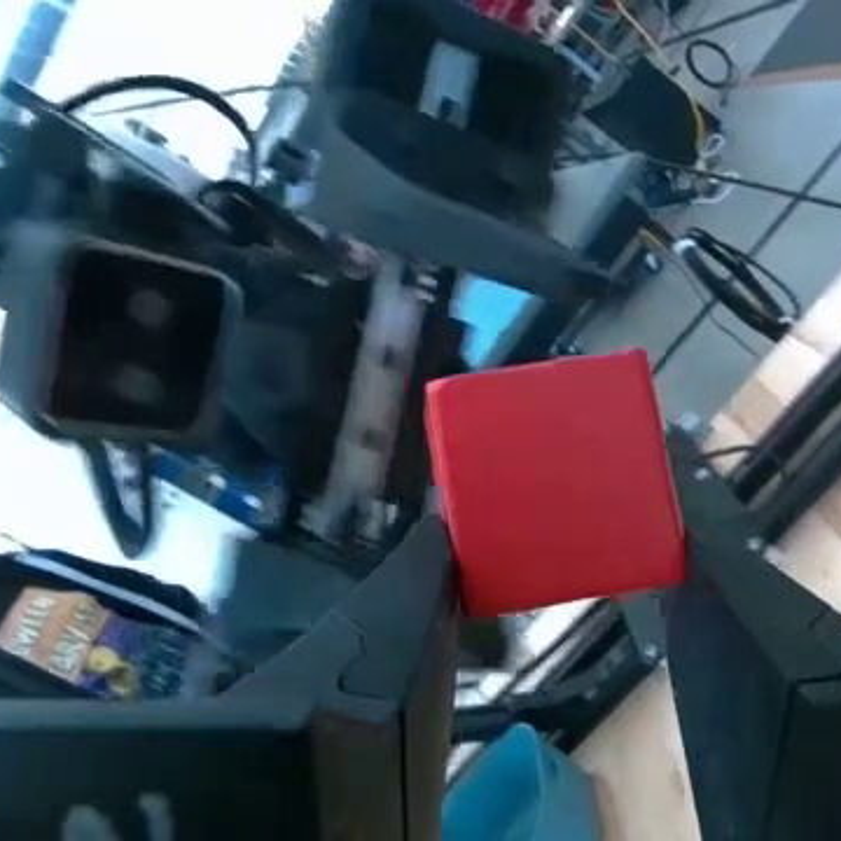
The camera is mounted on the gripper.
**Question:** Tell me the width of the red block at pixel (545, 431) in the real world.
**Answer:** 0.028 metres.

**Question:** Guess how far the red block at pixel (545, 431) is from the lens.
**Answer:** 0.096 metres.

